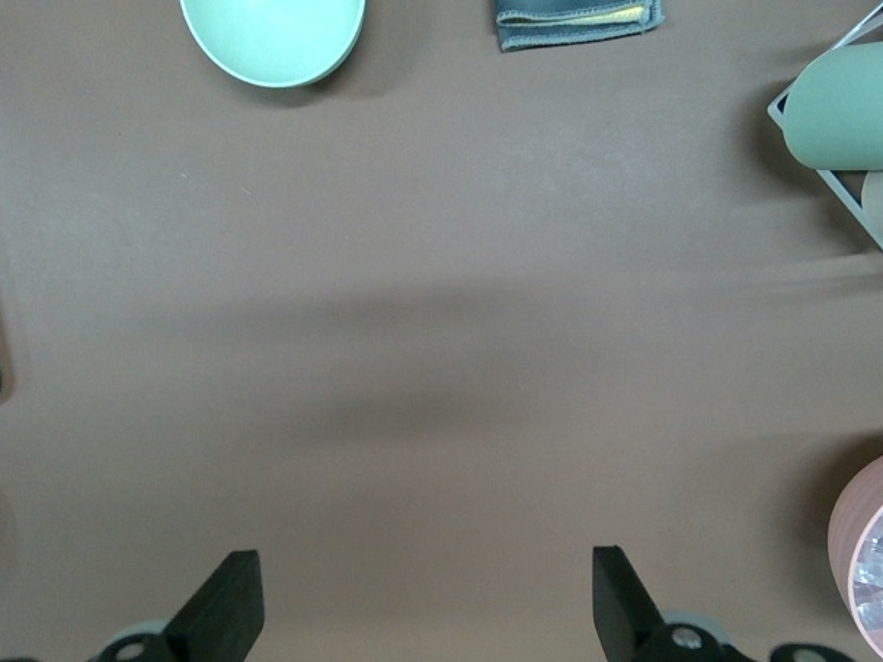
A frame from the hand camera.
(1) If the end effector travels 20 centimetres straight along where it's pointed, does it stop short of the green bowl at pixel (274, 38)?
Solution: yep
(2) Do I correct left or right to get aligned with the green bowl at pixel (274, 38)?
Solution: left
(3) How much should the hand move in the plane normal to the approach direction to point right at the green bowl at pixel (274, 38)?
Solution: 13.8 centimetres left, 27.3 centimetres up
